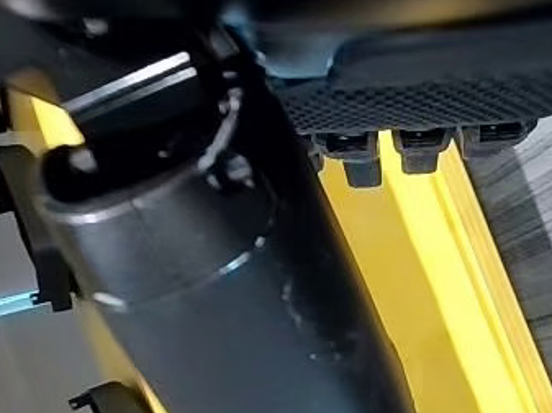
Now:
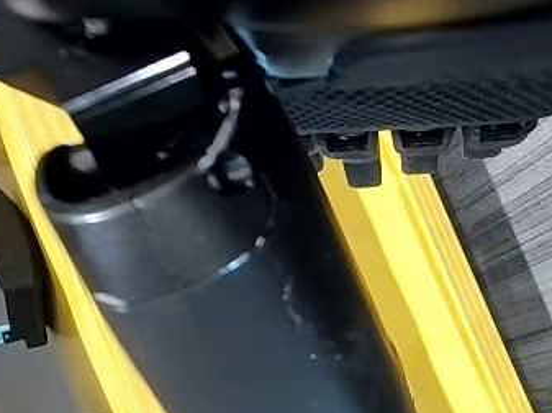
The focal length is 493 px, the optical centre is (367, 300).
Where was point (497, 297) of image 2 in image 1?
[520, 276]
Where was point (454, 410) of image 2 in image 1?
[472, 388]
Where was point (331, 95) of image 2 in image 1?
on the gripper
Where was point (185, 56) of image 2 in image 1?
on the gripper
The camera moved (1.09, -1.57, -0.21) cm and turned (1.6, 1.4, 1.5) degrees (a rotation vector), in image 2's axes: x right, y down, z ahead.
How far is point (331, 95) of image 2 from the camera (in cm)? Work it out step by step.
Same point in image 1: it moves with the camera, so can't triangulate
Depth by eye ≈ 6.3 cm
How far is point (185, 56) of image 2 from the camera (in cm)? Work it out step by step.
Same point in image 1: it moves with the camera, so can't triangulate
Depth by eye ≈ 4.6 cm
